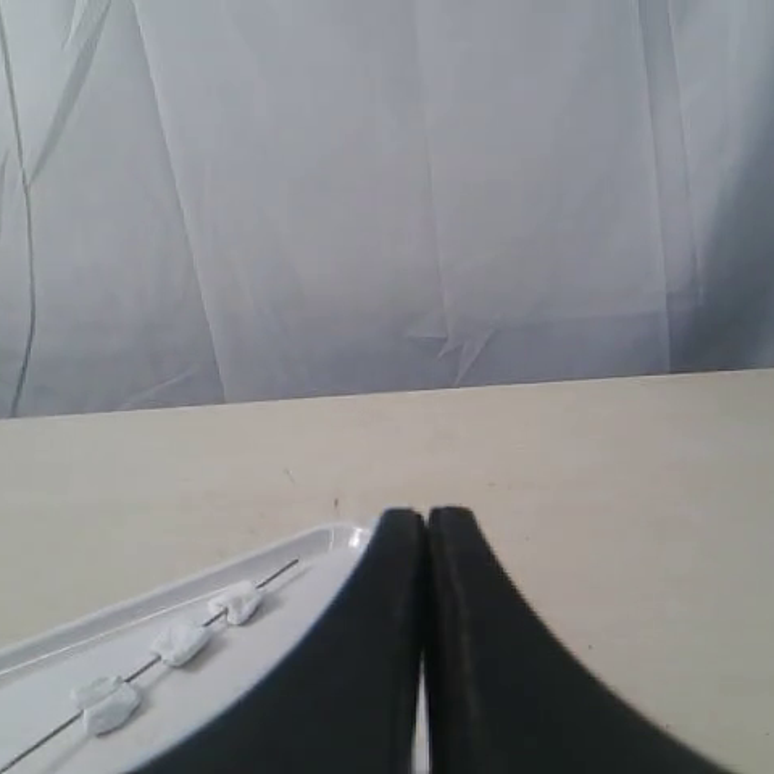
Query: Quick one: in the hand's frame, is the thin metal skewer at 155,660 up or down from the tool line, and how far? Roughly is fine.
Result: Shift 23 cm down to line up.
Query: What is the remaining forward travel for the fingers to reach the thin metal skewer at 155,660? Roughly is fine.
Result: Close to 24 cm.
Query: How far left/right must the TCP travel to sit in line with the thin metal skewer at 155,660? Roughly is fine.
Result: I'd say 14 cm left.
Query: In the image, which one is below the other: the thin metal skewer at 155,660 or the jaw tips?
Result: In the image, the thin metal skewer at 155,660 is below the jaw tips.
